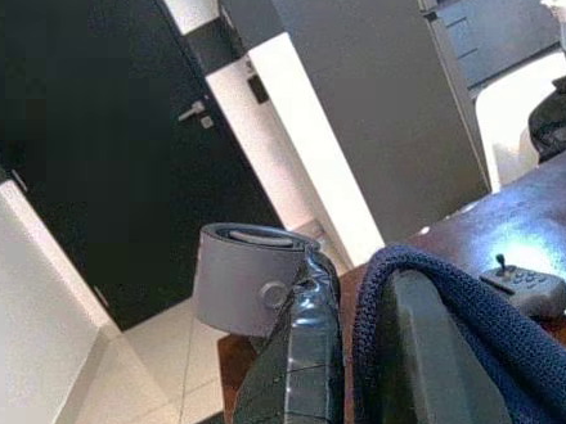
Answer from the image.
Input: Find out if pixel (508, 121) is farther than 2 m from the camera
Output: No.
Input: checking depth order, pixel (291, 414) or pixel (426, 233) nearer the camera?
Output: Pixel (291, 414).
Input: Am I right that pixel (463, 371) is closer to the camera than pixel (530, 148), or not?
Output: Yes.
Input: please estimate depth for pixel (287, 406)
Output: 0.065 m.
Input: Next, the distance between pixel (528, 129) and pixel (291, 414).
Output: 1.095 m.
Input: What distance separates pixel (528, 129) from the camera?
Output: 1.028 m.
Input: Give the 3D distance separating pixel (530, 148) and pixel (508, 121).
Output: 0.070 m.
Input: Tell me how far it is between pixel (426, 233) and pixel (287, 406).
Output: 0.725 m.
